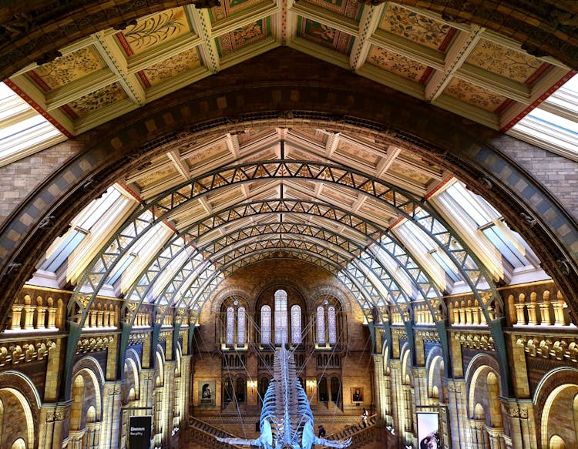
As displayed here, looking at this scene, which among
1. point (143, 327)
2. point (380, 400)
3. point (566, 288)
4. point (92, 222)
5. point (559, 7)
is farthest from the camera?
point (380, 400)

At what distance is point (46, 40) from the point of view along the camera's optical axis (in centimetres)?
620

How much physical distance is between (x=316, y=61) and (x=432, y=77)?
9.22 feet

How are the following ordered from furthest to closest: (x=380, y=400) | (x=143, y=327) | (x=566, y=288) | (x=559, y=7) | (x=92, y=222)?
(x=380, y=400) → (x=143, y=327) → (x=92, y=222) → (x=566, y=288) → (x=559, y=7)

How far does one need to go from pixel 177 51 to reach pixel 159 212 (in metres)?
10.2

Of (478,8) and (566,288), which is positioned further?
(566,288)

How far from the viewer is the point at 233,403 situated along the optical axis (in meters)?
41.8

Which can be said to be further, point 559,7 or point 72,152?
point 72,152

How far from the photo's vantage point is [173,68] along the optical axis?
35.2ft

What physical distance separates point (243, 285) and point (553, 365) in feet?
105

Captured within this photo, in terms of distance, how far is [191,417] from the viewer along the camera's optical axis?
38.1 m

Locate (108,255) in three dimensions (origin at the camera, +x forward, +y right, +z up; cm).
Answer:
(1809, -715, -122)

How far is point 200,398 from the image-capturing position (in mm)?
41750

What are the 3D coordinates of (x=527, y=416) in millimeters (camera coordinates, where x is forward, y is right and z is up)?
(15375, 8014, -6447)

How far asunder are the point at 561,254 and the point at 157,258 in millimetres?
17531

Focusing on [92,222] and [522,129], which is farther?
[92,222]

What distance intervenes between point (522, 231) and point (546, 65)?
3.78 metres

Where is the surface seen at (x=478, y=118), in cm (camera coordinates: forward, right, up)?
(1078, 448, 249)

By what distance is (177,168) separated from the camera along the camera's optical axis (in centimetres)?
1524

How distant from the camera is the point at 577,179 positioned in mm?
10117

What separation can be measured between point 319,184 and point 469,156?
9859mm

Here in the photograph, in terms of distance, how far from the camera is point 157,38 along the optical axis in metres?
9.59

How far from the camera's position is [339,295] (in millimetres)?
43594
